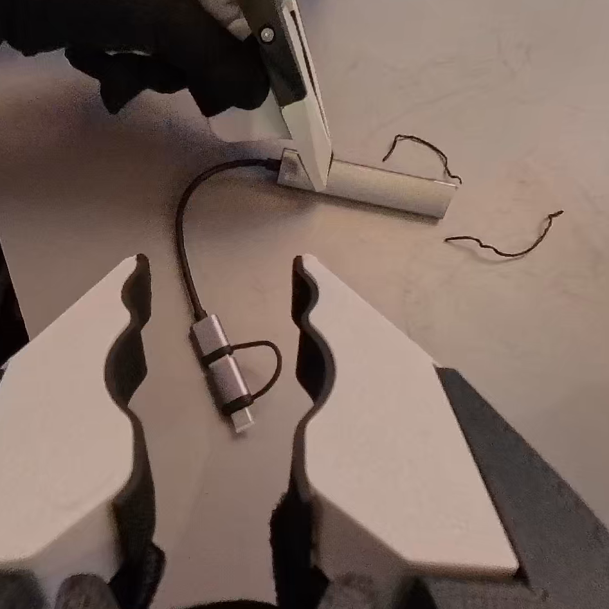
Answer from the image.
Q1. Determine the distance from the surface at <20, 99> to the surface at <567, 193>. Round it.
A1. 36cm

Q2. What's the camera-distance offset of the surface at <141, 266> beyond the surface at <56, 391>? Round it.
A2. 4cm

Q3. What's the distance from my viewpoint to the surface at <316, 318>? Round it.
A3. 11cm

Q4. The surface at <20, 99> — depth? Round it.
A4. 31cm

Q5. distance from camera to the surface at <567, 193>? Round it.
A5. 37cm

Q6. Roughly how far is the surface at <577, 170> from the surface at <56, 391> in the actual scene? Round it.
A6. 39cm

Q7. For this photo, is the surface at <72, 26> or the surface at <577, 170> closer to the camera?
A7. the surface at <72, 26>

